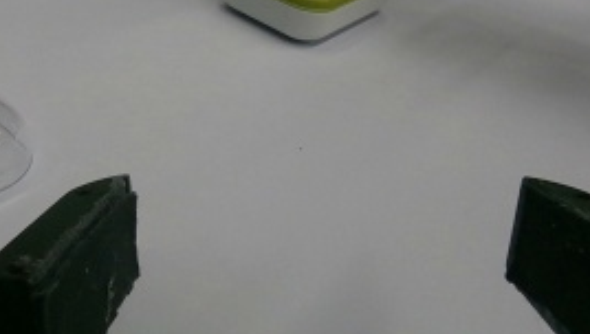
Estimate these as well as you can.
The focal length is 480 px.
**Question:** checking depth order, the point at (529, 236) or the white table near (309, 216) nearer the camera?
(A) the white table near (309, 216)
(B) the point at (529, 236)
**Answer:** (B)

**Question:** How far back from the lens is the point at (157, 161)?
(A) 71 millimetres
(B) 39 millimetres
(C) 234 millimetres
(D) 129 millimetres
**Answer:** (C)

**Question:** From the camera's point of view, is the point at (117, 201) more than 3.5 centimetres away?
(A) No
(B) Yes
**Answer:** (B)

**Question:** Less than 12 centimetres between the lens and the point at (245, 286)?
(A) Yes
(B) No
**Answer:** (B)

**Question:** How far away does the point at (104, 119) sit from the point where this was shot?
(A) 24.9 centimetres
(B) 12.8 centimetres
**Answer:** (A)

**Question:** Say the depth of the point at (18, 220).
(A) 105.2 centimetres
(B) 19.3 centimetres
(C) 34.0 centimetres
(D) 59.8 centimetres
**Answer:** (B)

